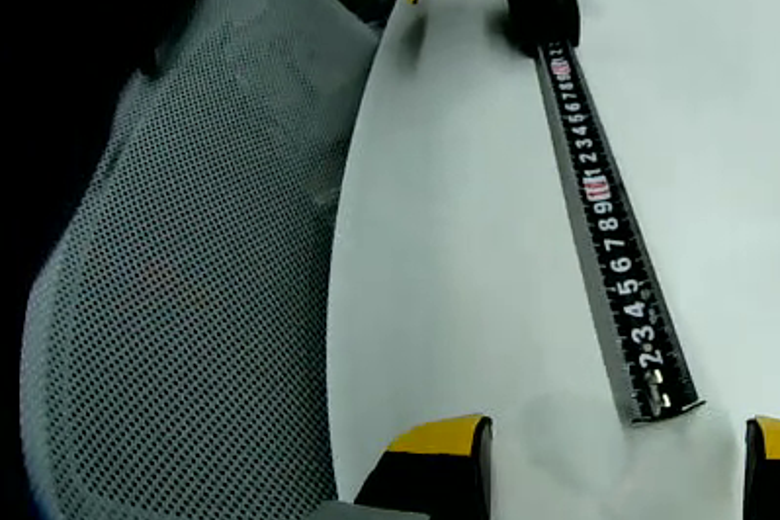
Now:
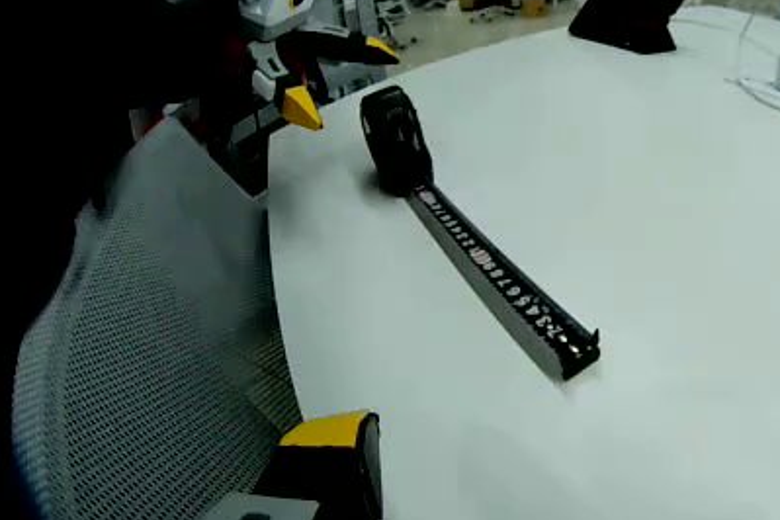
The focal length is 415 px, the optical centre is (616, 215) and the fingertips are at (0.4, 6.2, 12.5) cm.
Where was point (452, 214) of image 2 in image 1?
[583, 103]
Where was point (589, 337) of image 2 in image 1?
[690, 389]
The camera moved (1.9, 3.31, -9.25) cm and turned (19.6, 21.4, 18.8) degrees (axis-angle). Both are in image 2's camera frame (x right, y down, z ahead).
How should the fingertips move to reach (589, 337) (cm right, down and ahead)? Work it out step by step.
Same point in image 1: (690, 389)
Lens distortion: small
Corrected for the turn = (690, 389) rotated by (-19.6, -21.4, -18.8) degrees = (624, 567)
Parallax in y = 567 - 337 = 230 px
Pixels from centre = 567 - 215 = 352 px
Depth = (focal length * move down - pixels from centre * move ahead) / parallax = (415 * 3.31 - 352 * (-9.25)) / 230 = (1373.65 - (-3256)) / 230 = 4629.65 / 230 = 20.1 cm
Right of the camera: about -1.3 cm
Down from the camera: about 6.1 cm
Offset = (right, down, depth) - fingertips = (-1.3, 6.1, 20.1) - (0.4, 6.2, 12.5) = (-1.7, -0.1, 7.6) cm
Between the fingers? no
